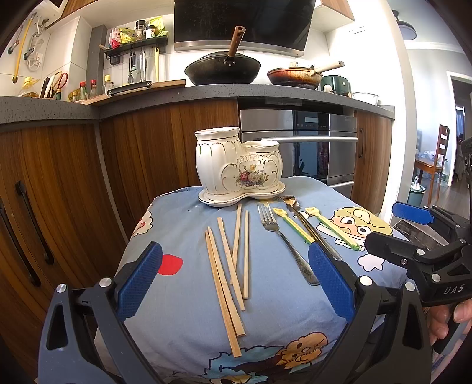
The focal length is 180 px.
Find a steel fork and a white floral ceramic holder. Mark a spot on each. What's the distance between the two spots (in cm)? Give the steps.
Steel fork: pixel (269, 223), depth: about 29.2 cm
White floral ceramic holder: pixel (235, 171), depth: about 32.4 cm
Gap across the image: about 10.5 cm
Depth gap = 32.4 - 29.2 = 3.2 cm
Total distance = sqrt(gap across the image^2 + depth gap^2) = sqrt(10.5^2 + 3.2^2) = 11.0 cm
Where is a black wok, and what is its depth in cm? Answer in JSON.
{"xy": [221, 67], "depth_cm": 60.2}
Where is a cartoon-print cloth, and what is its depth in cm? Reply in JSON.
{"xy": [292, 325], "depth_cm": 12.4}
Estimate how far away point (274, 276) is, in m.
0.18
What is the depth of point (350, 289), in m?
0.06
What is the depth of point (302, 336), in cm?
11.1
